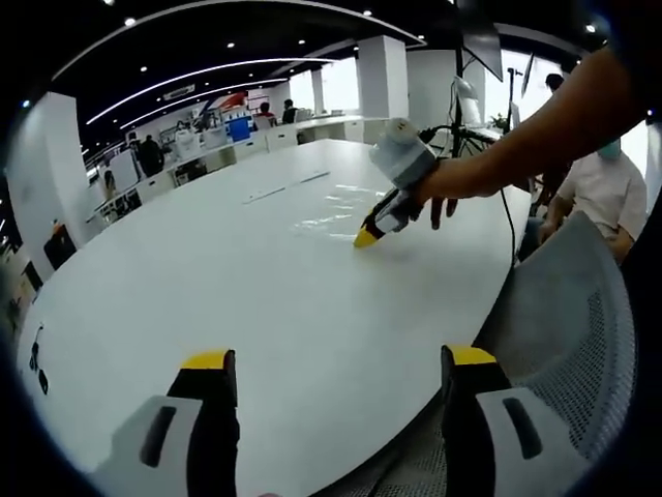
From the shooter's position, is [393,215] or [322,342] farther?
[393,215]

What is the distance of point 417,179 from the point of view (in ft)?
0.815

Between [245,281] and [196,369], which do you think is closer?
[196,369]

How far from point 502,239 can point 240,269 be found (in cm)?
49.9

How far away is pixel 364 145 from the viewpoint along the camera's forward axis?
1.099m

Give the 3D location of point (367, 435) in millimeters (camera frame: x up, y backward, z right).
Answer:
(-164, -144, 26)

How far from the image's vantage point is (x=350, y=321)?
0.825ft

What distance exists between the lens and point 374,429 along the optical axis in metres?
0.149

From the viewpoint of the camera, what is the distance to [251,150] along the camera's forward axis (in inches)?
90.18

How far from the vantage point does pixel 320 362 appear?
0.692 feet

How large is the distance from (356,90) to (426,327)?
6.293 metres

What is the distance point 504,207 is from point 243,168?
3.495 feet

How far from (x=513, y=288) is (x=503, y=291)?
0.021 meters

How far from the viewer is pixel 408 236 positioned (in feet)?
1.251

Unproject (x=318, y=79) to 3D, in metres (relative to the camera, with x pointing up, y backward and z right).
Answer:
(5.537, -5.437, -0.648)

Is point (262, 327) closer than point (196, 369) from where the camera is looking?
No

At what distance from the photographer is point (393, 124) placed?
0.222 metres
